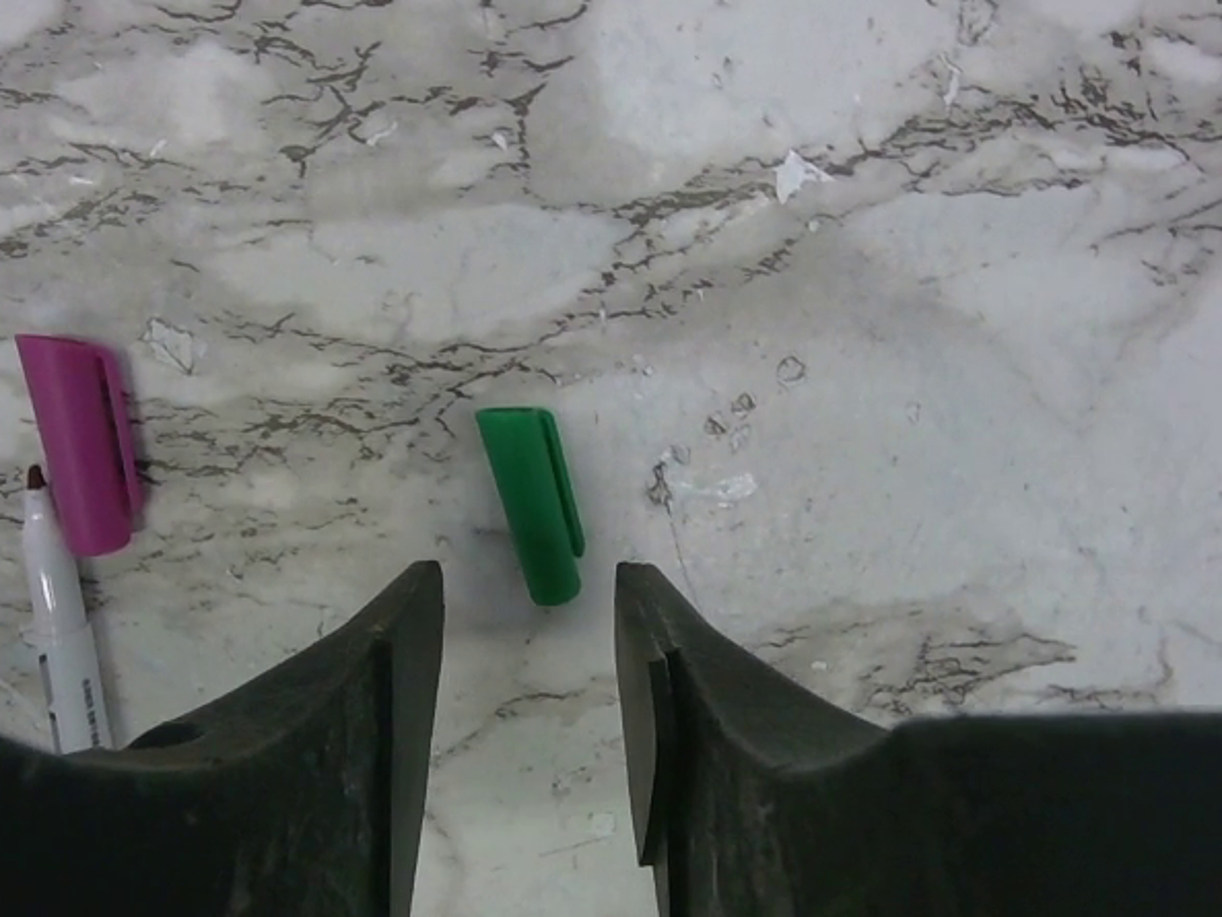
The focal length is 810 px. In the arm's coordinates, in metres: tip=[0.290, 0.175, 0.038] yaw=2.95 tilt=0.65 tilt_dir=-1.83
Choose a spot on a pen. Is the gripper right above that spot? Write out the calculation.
Pen: at (71, 668)
Going straight down, the gripper lands at: (527, 555)
Gap right in the picture ≈ -0.093 m
Gap up in the picture ≈ -0.022 m
Picture right, in the arm's axes = (cos(yaw), sin(yaw)) = (cos(2.95), sin(2.95)) = (-0.982, 0.190)
Picture up, in the arm's axes = (-sin(yaw), cos(yaw)) = (-0.190, -0.982)
Move = gap right * picture right + gap up * picture up = -0.093 * (-0.982, 0.190) + (-0.022) * (-0.190, -0.982) = (0.096, 0.004) m
New position = tip + move = (0.290, 0.175) + (0.096, 0.004) = (0.386, 0.179) m
Length of the move = sqrt(0.096^2 + 0.004^2) = 0.096 m
Lined up (within 0.02 m)? 0.096 >= 0.02, so no
